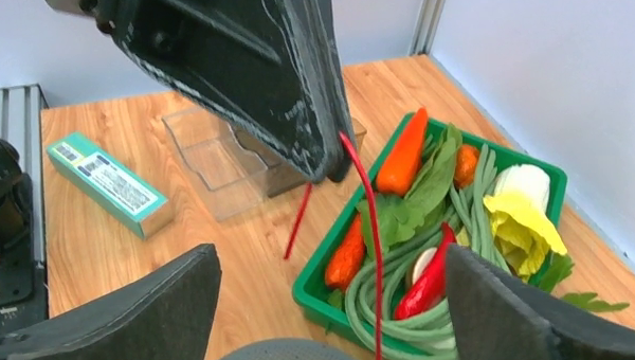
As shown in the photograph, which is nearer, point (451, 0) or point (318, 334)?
point (318, 334)

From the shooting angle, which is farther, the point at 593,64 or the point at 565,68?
the point at 565,68

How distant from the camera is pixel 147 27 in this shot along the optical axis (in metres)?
0.150

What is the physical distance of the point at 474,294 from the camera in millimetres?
113

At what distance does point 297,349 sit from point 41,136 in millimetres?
515

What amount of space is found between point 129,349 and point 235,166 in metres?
0.589

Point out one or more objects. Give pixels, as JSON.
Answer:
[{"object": "red wire", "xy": [378, 270]}]

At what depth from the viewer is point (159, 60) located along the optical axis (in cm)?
15.6

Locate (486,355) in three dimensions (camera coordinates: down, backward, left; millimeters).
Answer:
(41, -104, -40)

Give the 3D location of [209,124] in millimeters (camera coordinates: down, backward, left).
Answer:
(-87, -727, 170)

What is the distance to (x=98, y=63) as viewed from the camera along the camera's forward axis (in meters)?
0.777

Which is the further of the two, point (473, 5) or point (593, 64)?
point (473, 5)

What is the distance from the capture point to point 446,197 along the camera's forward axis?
59.6cm

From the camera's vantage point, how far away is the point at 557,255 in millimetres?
491

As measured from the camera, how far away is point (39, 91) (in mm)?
759

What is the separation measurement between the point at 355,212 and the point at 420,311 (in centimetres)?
14.7

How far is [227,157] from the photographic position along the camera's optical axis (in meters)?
0.671

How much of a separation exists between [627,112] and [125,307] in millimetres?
694
